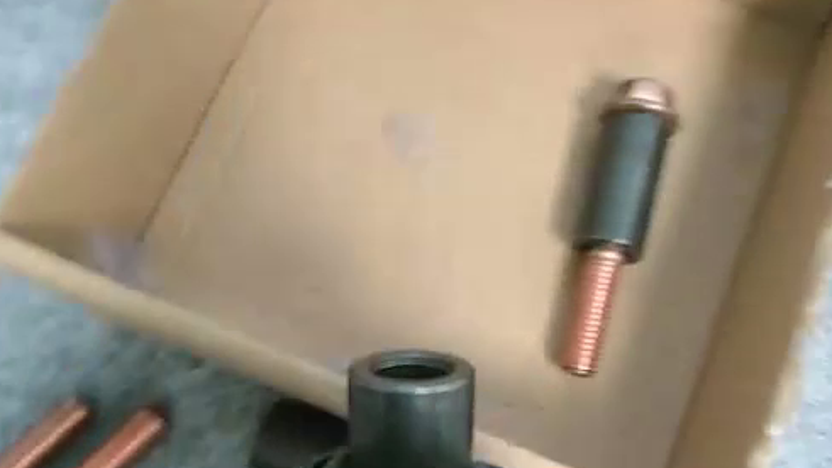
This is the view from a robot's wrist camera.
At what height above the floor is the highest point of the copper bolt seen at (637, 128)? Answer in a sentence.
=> It reaches 1.8 cm.
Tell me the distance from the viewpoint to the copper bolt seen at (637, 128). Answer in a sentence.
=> The copper bolt seen at (637, 128) sits about 19.1 cm away.
